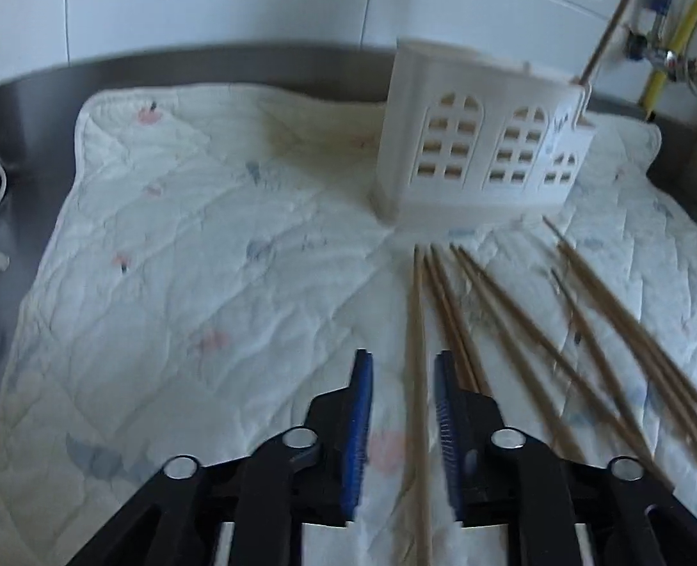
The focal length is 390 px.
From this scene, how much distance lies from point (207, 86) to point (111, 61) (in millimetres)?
118

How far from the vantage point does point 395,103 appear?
272mm

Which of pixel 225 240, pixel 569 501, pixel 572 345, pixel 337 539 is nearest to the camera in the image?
pixel 569 501

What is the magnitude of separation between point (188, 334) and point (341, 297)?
10.0 centimetres

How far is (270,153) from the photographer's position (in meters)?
0.380

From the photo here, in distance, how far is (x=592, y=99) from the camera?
412 mm

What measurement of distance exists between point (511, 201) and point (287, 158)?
0.725 feet

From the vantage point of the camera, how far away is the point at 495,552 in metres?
0.144

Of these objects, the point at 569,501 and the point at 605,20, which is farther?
the point at 605,20

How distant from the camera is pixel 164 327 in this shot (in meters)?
0.222

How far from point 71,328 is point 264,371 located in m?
0.136

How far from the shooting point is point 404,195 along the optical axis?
30.1 cm

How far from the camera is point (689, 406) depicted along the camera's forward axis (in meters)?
0.194

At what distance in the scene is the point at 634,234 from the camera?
36.0cm

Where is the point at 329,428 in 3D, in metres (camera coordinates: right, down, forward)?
(-0.004, 0.030, 0.077)

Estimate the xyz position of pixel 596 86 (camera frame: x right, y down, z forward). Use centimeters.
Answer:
(33.9, -27.6, 42.1)

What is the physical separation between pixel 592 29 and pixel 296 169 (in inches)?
16.48

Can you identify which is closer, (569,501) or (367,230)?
(569,501)

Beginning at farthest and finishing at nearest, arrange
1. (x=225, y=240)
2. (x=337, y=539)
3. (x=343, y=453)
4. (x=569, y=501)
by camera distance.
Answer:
(x=225, y=240) > (x=337, y=539) > (x=343, y=453) > (x=569, y=501)

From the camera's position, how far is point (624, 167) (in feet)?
1.562

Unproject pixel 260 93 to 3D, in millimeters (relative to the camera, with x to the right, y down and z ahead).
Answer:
(-90, -181, 346)

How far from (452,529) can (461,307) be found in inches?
5.79
